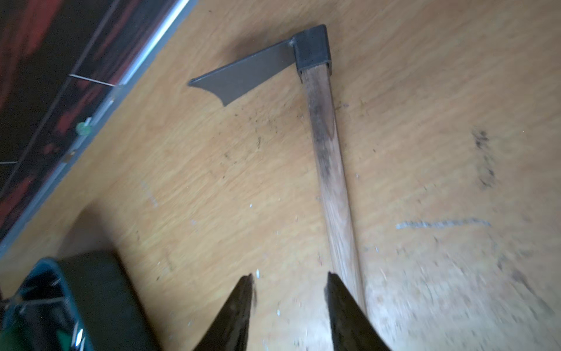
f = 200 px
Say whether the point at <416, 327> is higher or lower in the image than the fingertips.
Lower
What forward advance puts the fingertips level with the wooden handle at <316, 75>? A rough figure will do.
12cm
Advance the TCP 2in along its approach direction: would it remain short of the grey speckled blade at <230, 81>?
Yep
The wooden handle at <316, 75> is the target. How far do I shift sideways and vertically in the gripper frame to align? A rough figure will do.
Right by 3cm and up by 8cm
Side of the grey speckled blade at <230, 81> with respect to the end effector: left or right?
Left
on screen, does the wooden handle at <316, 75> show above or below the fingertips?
Above
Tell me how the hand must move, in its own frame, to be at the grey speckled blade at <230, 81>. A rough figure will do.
Left by 5cm, up by 8cm and forward by 15cm
